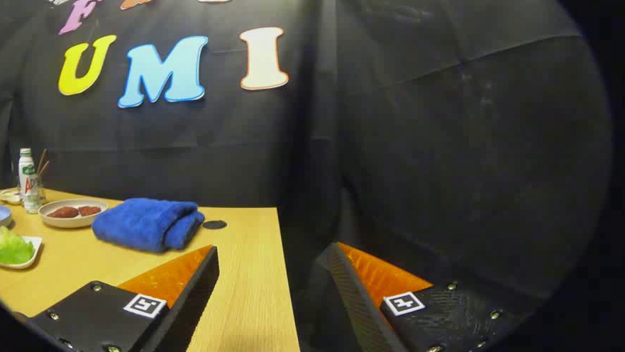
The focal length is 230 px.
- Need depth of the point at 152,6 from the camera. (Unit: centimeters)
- About 40.7 centimeters.
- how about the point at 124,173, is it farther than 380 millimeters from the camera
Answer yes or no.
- Yes
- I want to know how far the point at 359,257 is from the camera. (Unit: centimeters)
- Estimated at 11.4 centimeters.
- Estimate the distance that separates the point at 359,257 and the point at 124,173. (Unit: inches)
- About 29.7 inches.
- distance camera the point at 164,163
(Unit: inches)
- Depth: 22.4 inches.
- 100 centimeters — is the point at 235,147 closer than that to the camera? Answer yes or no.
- Yes
